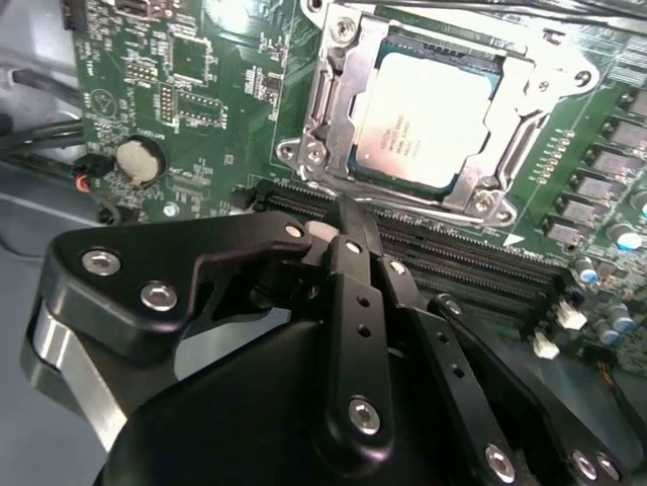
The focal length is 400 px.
(1) Looking at this photo, what's the depth of the cpu at column 433, row 116, in m? Leave out the unit.
Solution: 0.144
(2) Looking at this photo, what's the depth of the round coin battery at column 139, row 160, in m? Leave out the unit.
Solution: 0.181
(3) Looking at this photo, what's the depth of the green motherboard at column 202, row 91, in m? Leave out the unit.
Solution: 0.164
(4) Looking at this photo, what's the depth of pixel column 426, row 276, in m? Leave out the unit.
Solution: 0.190
(5) Looking at this photo, what's the depth of pixel column 365, row 212, in m? Leave out the unit.
Solution: 0.154
(6) Looking at this photo, what's the depth of pixel column 27, row 17, in m? Leave out the unit.
Solution: 0.176
